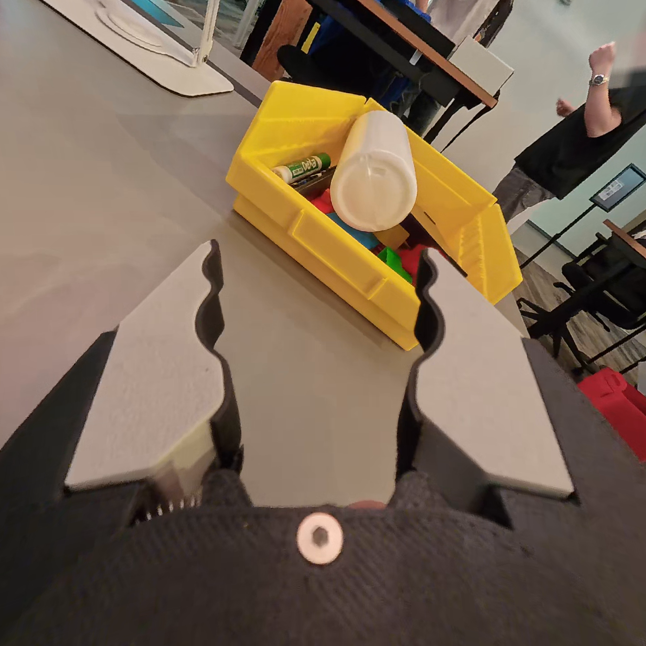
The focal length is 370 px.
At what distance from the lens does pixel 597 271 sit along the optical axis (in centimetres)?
262.8

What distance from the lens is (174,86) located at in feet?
1.260

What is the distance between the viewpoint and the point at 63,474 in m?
0.063

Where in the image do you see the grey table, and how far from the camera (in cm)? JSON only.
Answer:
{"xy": [18, 203], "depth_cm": 18.9}

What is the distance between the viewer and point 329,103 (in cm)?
34.1

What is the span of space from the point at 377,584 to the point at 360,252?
22.8 cm

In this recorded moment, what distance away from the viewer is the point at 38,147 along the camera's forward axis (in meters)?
0.220

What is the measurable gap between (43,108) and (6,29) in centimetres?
11.7

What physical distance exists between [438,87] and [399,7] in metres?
0.340

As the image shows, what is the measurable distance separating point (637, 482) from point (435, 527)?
37 millimetres

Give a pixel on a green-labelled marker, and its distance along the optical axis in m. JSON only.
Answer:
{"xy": [305, 166], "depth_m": 0.340}

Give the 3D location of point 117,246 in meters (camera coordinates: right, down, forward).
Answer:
(-0.118, -0.045, 0.209)

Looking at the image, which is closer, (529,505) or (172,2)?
(529,505)

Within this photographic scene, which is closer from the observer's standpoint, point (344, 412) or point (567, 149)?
point (344, 412)

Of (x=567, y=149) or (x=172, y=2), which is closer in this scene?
(x=567, y=149)

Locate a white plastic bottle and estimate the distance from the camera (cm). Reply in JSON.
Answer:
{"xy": [374, 174], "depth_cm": 29.1}

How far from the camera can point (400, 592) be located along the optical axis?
0.049 meters

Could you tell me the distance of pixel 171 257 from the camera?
22.7 centimetres

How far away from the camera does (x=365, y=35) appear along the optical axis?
142.9 centimetres

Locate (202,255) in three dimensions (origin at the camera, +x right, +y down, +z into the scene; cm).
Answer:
(-3.9, -2.2, 11.8)

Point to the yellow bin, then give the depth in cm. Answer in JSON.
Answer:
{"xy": [335, 266], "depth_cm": 27.3}
